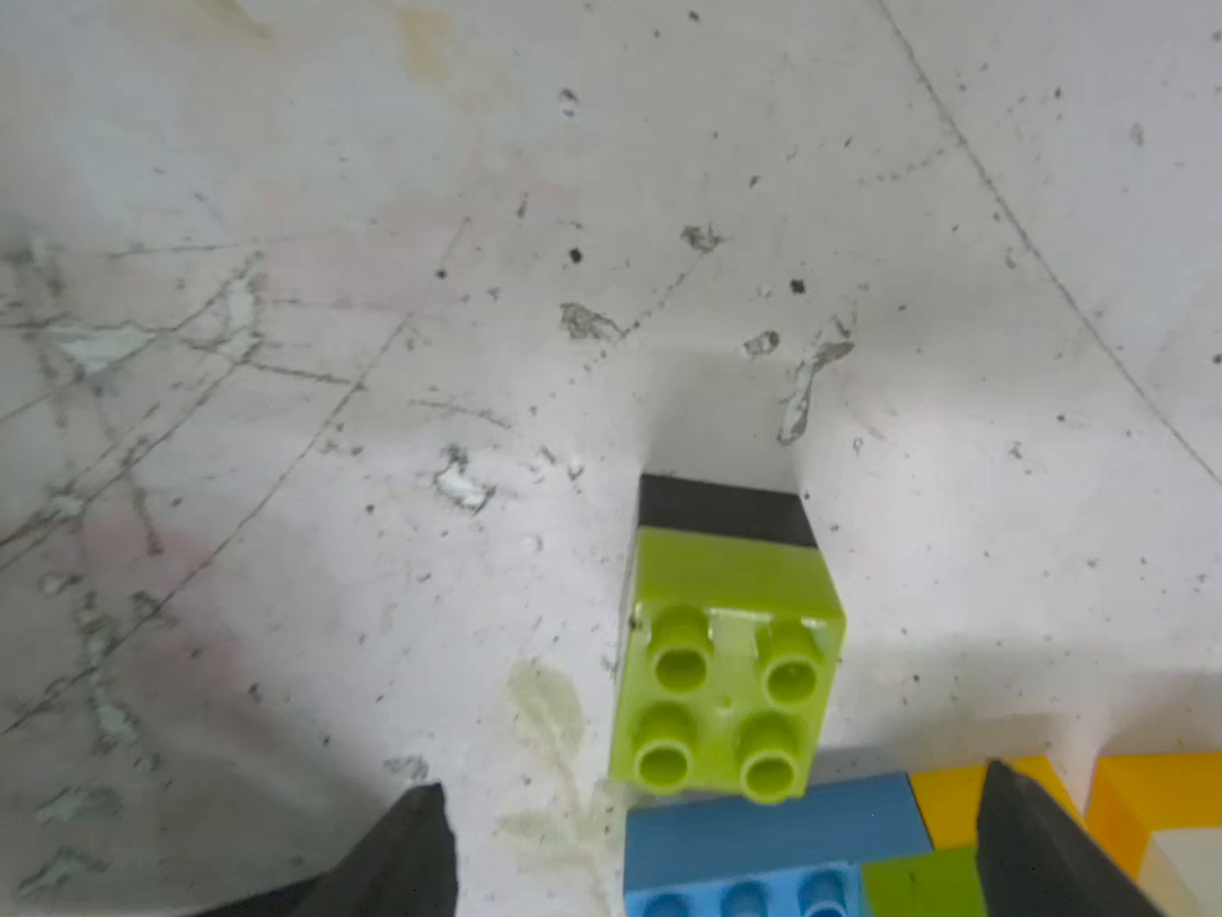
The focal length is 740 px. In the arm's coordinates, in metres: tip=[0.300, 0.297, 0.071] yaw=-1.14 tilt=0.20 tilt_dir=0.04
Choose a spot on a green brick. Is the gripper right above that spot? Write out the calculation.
Green brick: pixel (733, 606)
Spot straight below the gripper: (706, 731)
Offset right in the picture ~ 0.005 m
Offset up in the picture ~ 0.020 m
Picture right, in the arm's axes = (cos(yaw), sin(yaw)) = (cos(-1.14), sin(-1.14)) = (0.418, -0.909)
Picture up, in the arm's axes = (-sin(yaw), cos(yaw)) = (0.909, 0.418)
Move = offset right * picture right + offset up * picture up = 0.005 * (0.418, -0.909) + 0.020 * (0.909, 0.418) = (0.020, 0.004) m
New position = tip + move = (0.300, 0.297) + (0.020, 0.004) = (0.320, 0.301) m
Distance to move = sqrt(0.020**2 + 0.004**2) = 0.02040 m
Lined up (within 0.02 m)? 0.02040 >= 0.02, so no
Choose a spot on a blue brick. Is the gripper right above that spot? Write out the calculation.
Blue brick: pixel (747, 914)
Spot straight below the gripper: (706, 731)
Offset right in the picture ~ 0.010 m
Offset up in the picture ~ -0.056 m
Picture right, in the arm's axes = (cos(yaw), sin(yaw)) = (cos(-1.14), sin(-1.14)) = (0.418, -0.909)
Picture up, in the arm's axes = (-sin(yaw), cos(yaw)) = (0.909, 0.418)
Move = offset right * picture right + offset up * picture up = 0.010 * (0.418, -0.909) + (-0.056) * (0.909, 0.418) = (-0.047, -0.032) m
New position = tip + move = (0.300, 0.297) + (-0.047, -0.032) = (0.253, 0.265) m
Distance to move = sqrt((-0.047)**2 + (-0.032)**2) = 0.057 m
Lined up (within 0.02 m)? 0.057 >= 0.02, so no
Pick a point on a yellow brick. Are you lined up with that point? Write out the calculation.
Yellow brick: pixel (1195, 790)
Spot straight below the gripper: (706, 731)
Offset right in the picture ~ 0.110 m
Offset up in the picture ~ -0.045 m
Picture right, in the arm's axes = (cos(yaw), sin(yaw)) = (cos(-1.14), sin(-1.14)) = (0.418, -0.909)
Picture up, in the arm's axes = (-sin(yaw), cos(yaw)) = (0.909, 0.418)
Move = offset right * picture right + offset up * picture up = 0.110 * (0.418, -0.909) + (-0.045) * (0.909, 0.418) = (0.005, -0.119) m
New position = tip + move = (0.300, 0.297) + (0.005, -0.119) = (0.305, 0.178) m
Distance to move = sqrt(0.005**2 + (-0.119)**2) = 0.119 m
Lined up (within 0.02 m)? 0.119 >= 0.02, so no
